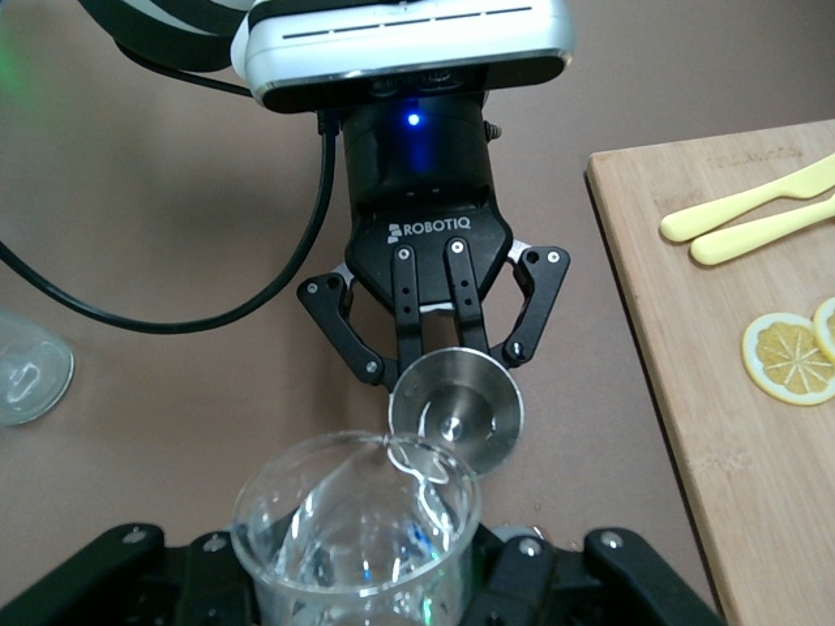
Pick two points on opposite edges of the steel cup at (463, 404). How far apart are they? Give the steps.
True size: about 4.5 cm
Endpoints: (402, 375), (520, 432)
Size in pixels = sqrt((520 - 402)^2 + (432 - 375)^2) = 131 px
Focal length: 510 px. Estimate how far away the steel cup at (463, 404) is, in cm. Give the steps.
Distance from the camera = focal length * true size / size in pixels = 510 * 4.5 / 131 = 17.5 cm
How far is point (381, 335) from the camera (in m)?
0.362
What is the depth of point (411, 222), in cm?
20.7
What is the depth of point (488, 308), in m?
0.363
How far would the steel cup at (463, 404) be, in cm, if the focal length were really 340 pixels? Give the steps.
Distance from the camera = focal length * true size / size in pixels = 340 * 4.5 / 131 = 11.7 cm
